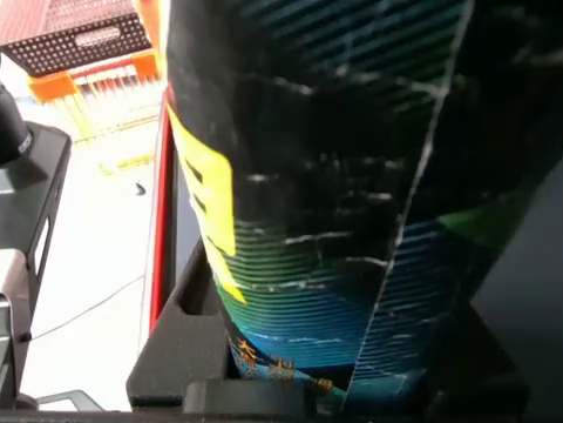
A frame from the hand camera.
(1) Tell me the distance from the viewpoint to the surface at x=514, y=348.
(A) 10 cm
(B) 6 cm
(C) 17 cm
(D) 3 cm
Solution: (C)
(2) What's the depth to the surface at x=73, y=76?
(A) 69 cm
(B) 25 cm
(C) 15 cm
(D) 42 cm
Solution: (A)
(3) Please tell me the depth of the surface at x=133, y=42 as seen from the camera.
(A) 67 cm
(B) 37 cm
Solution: (A)
